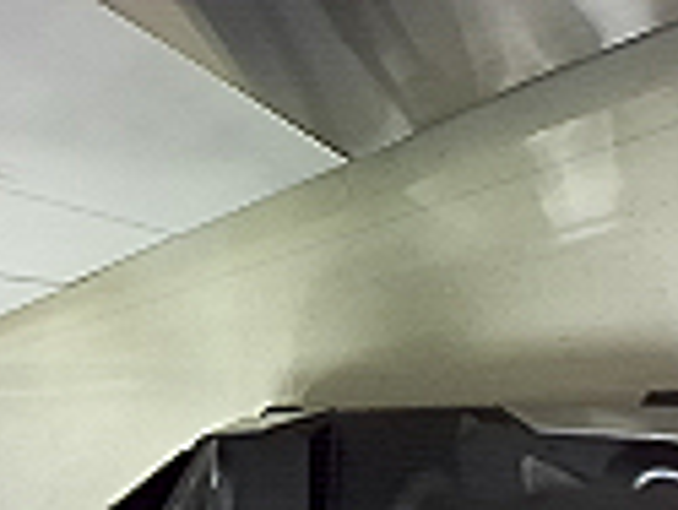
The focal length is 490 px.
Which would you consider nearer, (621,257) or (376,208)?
(621,257)

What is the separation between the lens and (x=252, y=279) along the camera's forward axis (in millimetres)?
1093

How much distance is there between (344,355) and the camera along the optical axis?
93.4 cm

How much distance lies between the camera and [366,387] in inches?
35.38

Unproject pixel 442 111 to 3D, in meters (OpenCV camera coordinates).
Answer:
(0.161, -0.227, 0.792)

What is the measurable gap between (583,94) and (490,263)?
0.295 m

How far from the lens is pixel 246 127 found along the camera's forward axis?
753mm

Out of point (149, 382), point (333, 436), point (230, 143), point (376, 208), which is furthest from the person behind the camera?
point (149, 382)

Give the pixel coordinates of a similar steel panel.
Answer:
(425, 56)

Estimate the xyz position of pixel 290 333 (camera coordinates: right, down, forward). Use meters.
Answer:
(-0.102, 0.163, 1.009)

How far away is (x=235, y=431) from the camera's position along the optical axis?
0.717m

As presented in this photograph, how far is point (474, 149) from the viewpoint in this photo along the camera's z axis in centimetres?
87.5

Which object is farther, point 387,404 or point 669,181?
point 387,404

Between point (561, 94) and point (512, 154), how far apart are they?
4.50 inches

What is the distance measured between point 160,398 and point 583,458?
0.996 metres

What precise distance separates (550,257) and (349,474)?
0.446 meters

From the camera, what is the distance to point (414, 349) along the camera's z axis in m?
0.867

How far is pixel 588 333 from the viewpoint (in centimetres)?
75.1
